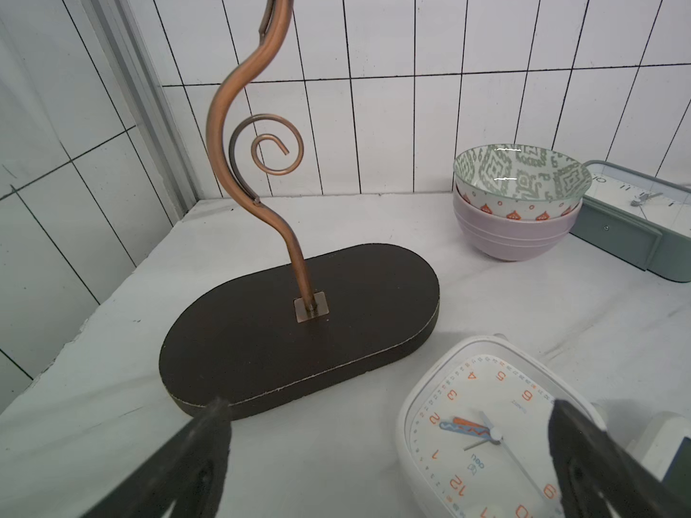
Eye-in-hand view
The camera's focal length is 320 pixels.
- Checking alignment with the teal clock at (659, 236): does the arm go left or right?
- Right.
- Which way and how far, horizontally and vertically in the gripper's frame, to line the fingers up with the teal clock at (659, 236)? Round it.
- Right: 24cm / down: 4cm.
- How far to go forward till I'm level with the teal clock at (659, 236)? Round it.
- 19cm.
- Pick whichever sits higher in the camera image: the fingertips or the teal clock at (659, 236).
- The teal clock at (659, 236).
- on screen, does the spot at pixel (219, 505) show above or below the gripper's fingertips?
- Below.
